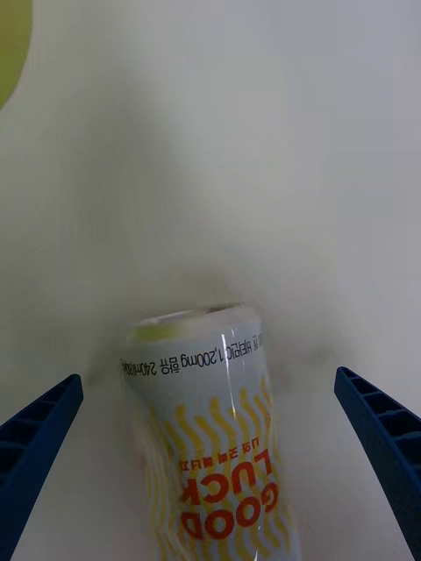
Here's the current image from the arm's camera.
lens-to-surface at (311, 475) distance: 6.0 inches.
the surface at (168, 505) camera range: 4.0 inches.
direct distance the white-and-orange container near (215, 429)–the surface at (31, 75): 6.4 inches.
